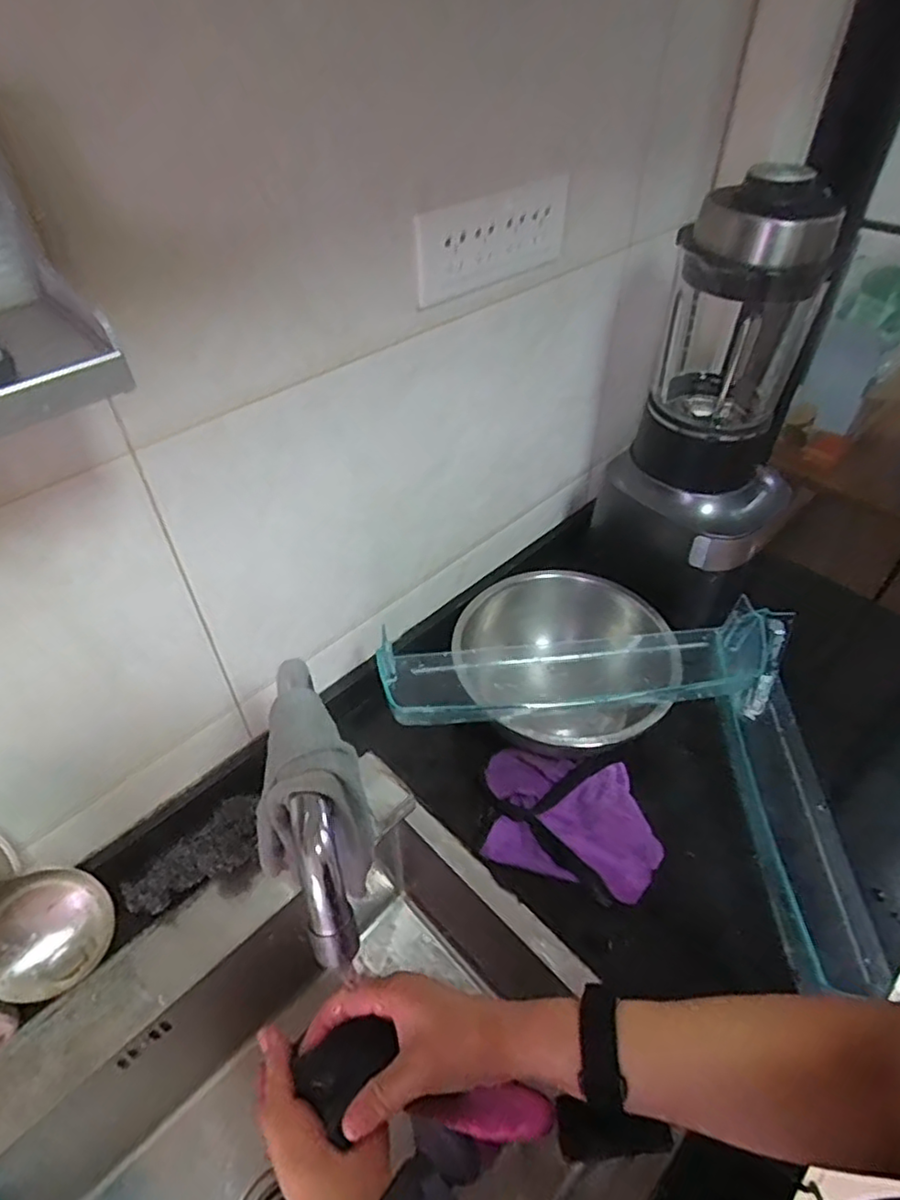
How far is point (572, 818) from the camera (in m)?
0.649
